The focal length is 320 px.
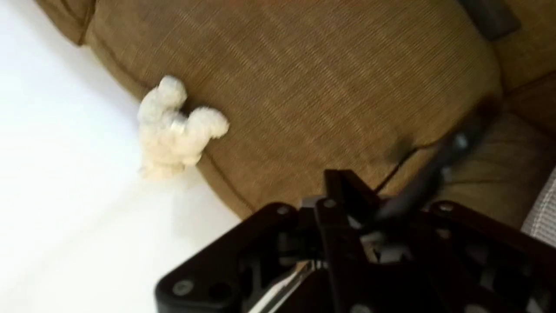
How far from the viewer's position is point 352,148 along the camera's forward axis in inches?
15.73

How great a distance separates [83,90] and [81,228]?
0.247 metres

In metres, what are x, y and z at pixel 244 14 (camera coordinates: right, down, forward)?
(-0.041, -0.169, 0.377)

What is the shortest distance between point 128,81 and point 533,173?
0.573 metres

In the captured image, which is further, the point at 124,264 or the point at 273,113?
the point at 124,264

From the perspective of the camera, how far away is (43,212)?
51.0cm

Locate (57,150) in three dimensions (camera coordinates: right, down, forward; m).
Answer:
(-0.375, -0.012, 0.538)

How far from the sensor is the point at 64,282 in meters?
0.507

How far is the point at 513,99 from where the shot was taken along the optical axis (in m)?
0.506

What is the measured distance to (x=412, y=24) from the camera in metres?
0.393

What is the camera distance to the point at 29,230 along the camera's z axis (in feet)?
1.630

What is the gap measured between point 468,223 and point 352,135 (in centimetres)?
28.8

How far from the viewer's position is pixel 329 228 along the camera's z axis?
4.08 inches

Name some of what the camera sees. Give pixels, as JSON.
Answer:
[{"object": "hanger", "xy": [423, 183]}]

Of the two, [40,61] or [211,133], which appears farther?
[40,61]

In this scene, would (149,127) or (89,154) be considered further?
(89,154)

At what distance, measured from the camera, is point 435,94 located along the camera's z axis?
0.412 meters

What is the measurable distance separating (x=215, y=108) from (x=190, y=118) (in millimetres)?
34
